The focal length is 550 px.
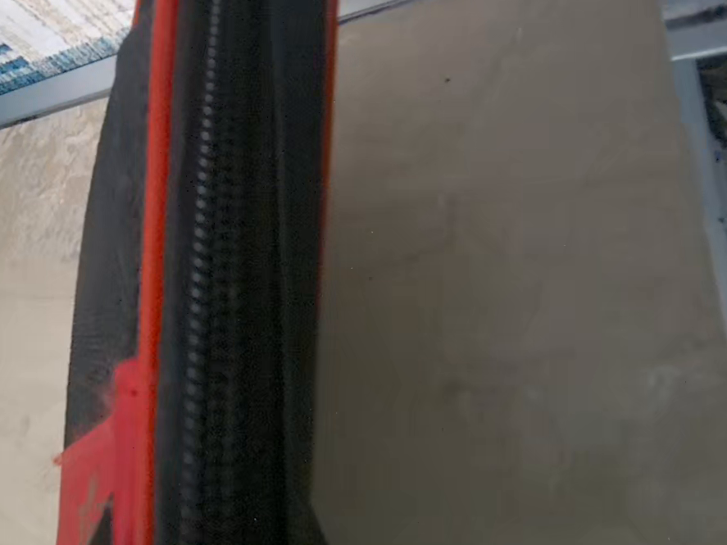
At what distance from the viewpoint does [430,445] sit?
18.1cm

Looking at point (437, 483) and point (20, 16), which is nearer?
point (437, 483)

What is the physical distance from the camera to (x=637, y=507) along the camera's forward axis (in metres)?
0.168

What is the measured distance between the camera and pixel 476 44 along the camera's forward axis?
0.672ft

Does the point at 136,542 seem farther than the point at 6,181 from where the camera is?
No

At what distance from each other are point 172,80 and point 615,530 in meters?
0.156

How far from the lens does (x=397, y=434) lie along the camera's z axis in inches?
7.23

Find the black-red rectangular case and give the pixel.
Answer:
(188,242)

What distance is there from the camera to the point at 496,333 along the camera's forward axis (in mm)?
183

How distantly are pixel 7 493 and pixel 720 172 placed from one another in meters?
0.289

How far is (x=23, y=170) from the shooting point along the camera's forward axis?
269 mm

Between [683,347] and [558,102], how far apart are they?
0.237ft

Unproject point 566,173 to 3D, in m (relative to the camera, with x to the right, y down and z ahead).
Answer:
(0.056, -0.029, 0.187)

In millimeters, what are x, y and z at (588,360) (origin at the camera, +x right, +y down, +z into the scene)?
(56, 21, 176)

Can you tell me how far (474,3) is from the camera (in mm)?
208

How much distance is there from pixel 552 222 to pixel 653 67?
0.168 feet

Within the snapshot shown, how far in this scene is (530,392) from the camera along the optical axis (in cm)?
17.8

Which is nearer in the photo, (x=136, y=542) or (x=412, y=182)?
(x=136, y=542)
